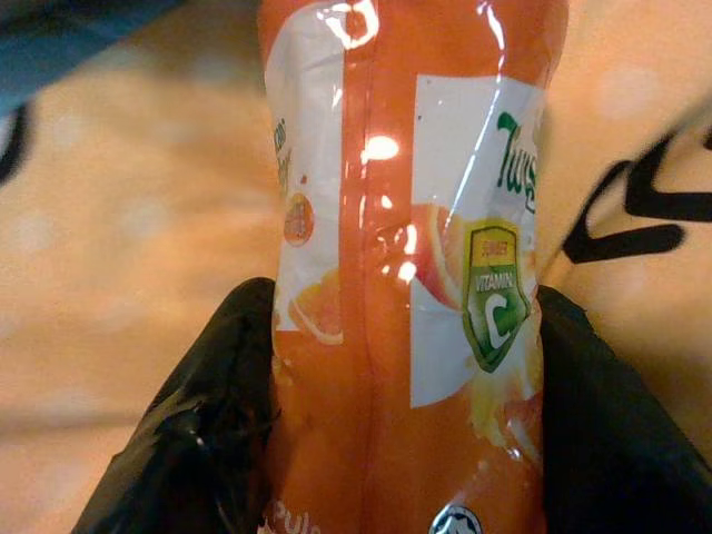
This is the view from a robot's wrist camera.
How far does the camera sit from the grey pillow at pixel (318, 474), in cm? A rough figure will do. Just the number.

Grey pillow not visible

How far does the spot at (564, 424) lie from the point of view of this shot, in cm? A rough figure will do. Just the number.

7

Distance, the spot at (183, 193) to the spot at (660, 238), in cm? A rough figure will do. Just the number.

10

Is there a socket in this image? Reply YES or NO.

NO

